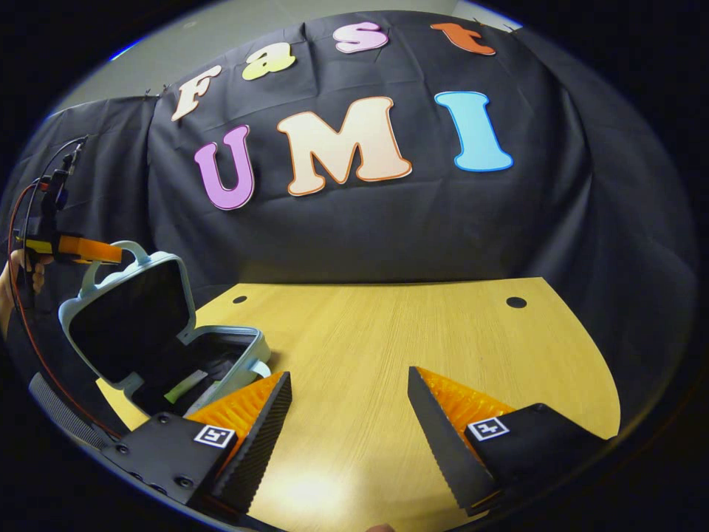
**Is the surface at (369, 132) nearer the camera than the surface at (509, 391), or is it the reverse? Tell me briefly.**
The surface at (509, 391), by the look of it.

**Can the camera see the small pale blue suitcase right now?**
Yes.

**Compute the depth of the wooden table at (419, 332) in camera coordinates. Tell me briefly.**
That's 19.0 in.

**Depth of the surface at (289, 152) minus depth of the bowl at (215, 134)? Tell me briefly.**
I don't see any bowl in this image.

